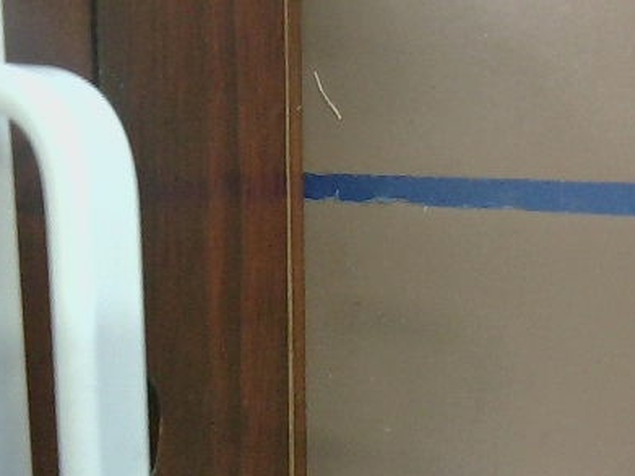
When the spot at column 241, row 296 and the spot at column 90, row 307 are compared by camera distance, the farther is the spot at column 241, row 296.
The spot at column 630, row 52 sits 22 centimetres from the camera.
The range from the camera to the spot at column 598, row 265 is 23 centimetres.
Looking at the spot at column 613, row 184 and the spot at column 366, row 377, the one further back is the spot at column 366, row 377.
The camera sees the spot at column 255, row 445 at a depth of 24 centimetres.
